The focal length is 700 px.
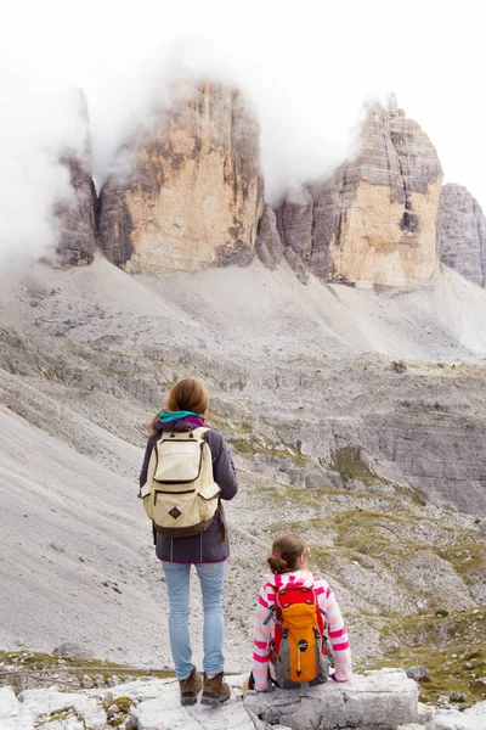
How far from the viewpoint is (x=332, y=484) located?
187 feet

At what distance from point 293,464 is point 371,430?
1644 cm

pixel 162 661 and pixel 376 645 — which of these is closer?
pixel 162 661

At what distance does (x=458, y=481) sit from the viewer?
6525 centimetres

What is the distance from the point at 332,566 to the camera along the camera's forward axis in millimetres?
26469

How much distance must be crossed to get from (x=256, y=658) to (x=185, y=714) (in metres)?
0.88

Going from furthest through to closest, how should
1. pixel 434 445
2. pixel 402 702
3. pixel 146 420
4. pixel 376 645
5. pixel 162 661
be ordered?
pixel 434 445 > pixel 146 420 > pixel 376 645 > pixel 162 661 > pixel 402 702

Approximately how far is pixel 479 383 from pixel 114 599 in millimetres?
68558

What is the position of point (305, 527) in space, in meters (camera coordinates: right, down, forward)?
(2.95, 7.64, 32.94)

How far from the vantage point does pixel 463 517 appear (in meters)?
41.3

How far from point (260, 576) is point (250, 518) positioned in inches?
513

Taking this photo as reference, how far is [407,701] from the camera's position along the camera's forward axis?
6887 mm

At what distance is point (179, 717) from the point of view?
6.79 metres

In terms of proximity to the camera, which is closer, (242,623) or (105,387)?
(242,623)

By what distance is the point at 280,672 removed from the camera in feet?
22.2

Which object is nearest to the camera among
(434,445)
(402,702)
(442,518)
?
(402,702)

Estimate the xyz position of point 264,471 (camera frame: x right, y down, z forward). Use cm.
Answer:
(163, 814, 5359)

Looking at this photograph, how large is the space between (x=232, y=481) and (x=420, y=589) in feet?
68.0

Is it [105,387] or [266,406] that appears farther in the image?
[266,406]

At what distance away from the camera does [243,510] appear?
1492 inches

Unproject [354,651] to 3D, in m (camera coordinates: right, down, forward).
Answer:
(2.88, 7.41, 18.12)

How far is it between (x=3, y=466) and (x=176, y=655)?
20.5 meters

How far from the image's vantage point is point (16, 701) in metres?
8.05
